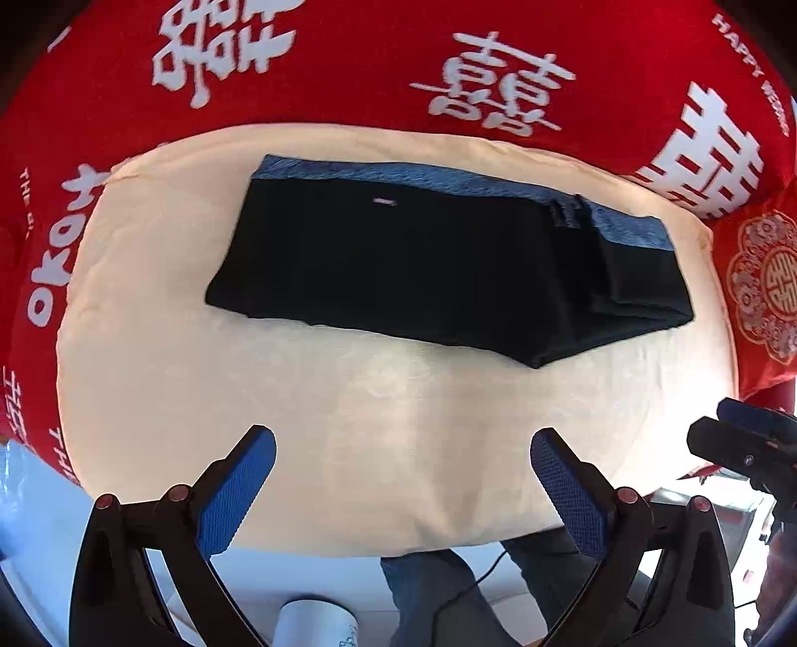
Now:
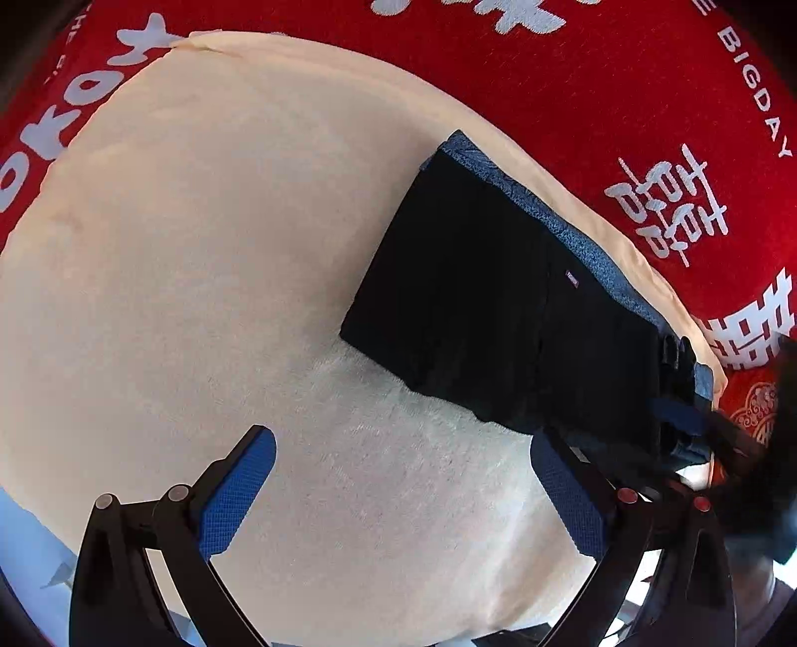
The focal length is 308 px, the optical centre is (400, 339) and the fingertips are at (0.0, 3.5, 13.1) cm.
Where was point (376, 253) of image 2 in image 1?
[225, 256]
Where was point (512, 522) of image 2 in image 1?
[401, 400]
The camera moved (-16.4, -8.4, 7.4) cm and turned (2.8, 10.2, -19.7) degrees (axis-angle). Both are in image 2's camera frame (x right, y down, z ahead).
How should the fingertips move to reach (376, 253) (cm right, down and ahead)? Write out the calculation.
In image 1: (225, 256)
Lens distortion: too large to triangulate
Depth by eye: about 16.1 cm
Right of the camera: about -1.3 cm
Down from the camera: about -4.7 cm
Offset = (right, down, depth) - fingertips = (-1.3, -4.7, 16.1) - (0.0, 3.5, 13.1) = (-1.3, -8.2, 3.0) cm
If I closed now, would that point be between the fingertips? no
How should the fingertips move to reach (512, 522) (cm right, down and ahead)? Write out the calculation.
In image 1: (401, 400)
Lens distortion: too large to triangulate
Depth by eye: about 19.3 cm
Right of the camera: about 8.5 cm
Down from the camera: about 13.9 cm
Offset = (right, down, depth) - fingertips = (8.5, 13.9, 19.3) - (0.0, 3.5, 13.1) = (8.5, 10.4, 6.2) cm
If I closed now, would that point be between the fingertips? no
